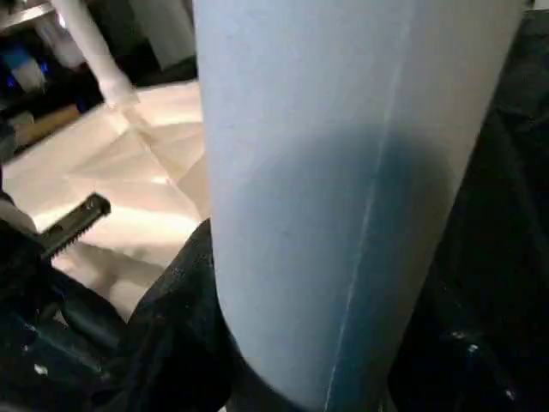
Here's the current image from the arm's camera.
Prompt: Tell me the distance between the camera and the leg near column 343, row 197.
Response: Depth: 4.7 centimetres.

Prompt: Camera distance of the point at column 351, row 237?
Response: Depth: 5.0 centimetres.

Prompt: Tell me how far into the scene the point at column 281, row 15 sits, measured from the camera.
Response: Somewhere near 3.9 centimetres.

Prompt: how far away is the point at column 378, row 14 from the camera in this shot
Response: Its depth is about 3.7 centimetres.

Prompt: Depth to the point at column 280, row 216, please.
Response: Its depth is about 5.1 centimetres.

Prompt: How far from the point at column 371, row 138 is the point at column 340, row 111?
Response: They're about 0.5 centimetres apart.

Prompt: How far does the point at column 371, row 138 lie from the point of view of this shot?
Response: Approximately 4.3 centimetres.

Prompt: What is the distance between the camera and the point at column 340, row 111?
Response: 4.2 centimetres, roughly.

